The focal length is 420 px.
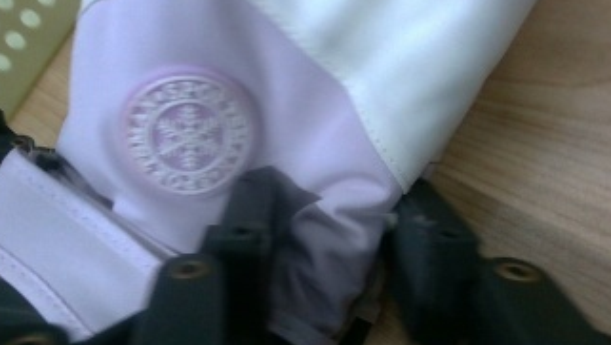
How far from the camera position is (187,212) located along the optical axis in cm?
9.4

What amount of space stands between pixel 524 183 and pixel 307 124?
2.32 inches

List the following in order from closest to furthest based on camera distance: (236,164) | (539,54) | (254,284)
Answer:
(254,284) < (236,164) < (539,54)

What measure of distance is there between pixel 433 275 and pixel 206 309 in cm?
3.9

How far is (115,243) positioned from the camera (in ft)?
0.289

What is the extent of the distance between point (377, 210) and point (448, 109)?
0.025 metres

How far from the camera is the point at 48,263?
87 mm

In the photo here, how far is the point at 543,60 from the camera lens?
0.382ft

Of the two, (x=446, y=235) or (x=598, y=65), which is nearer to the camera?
(x=446, y=235)

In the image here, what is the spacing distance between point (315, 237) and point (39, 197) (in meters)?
0.065

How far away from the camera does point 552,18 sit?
0.120m

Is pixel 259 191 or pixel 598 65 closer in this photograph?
pixel 259 191

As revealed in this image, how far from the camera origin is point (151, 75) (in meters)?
0.087

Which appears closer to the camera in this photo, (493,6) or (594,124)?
(493,6)

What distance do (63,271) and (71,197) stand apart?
0.060ft

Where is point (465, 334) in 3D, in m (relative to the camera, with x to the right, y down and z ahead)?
(0.029, 0.030, 0.076)

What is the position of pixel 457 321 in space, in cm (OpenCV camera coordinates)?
(2.8, 2.7, 7.5)

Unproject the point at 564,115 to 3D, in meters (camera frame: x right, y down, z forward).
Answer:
(0.066, -0.015, 0.109)

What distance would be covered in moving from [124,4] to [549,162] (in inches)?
4.16

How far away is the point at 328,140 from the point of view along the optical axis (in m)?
0.088

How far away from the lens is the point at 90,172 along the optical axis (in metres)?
0.099

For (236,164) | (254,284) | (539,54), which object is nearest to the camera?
(254,284)

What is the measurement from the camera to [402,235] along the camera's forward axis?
0.277ft
